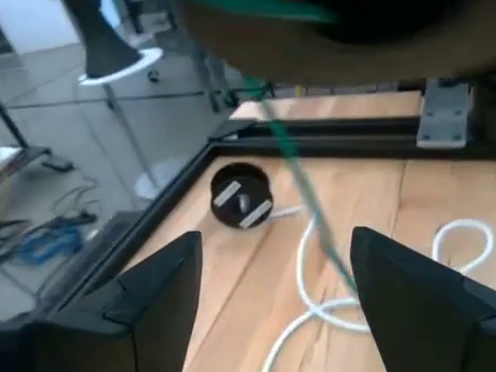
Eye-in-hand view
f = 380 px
How far forward must the end effector still travel before its fingertips draw level with the small black labelled disc located at (242, 196), in cm? Roughly is fine. Use a full sentence.
The small black labelled disc located at (242, 196) lies ahead of the gripper tips, along the gripper axis, by 28 cm.
Left of the end effector or right of it, where's the small black labelled disc located at (242, 196)? Use a full sentence.
Aligning the TCP with the small black labelled disc located at (242, 196) requires a shift to the left.
